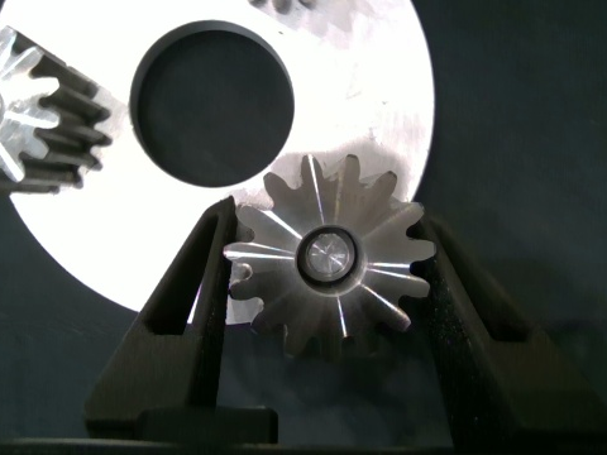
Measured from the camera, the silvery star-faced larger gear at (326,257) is 10 centimeters away.
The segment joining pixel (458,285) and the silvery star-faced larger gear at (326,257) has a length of 3 centimeters.
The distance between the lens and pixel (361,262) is 10 centimeters.
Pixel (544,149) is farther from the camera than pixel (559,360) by 7 centimeters.
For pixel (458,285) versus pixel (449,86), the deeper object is pixel (449,86).
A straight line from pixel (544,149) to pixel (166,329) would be 13 centimeters long.
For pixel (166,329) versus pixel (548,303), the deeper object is pixel (548,303).
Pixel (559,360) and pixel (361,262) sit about 4 centimeters from each other.
